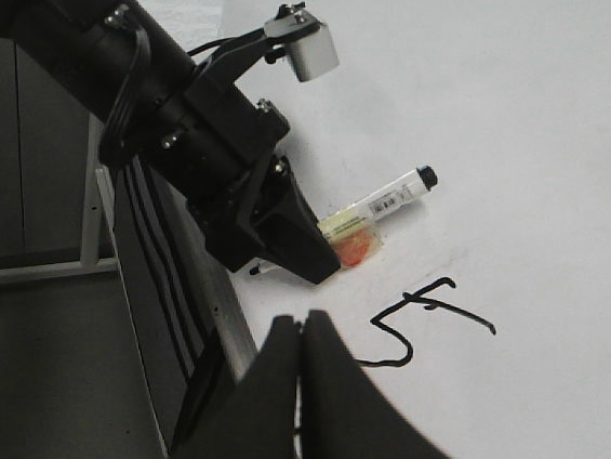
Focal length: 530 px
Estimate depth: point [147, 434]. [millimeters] about 1055 mm
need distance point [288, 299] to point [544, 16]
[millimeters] about 251 mm
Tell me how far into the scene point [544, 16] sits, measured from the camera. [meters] about 0.347 m
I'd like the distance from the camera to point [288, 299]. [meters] about 0.347 m
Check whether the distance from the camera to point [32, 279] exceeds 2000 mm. no
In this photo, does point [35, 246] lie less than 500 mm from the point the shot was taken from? no
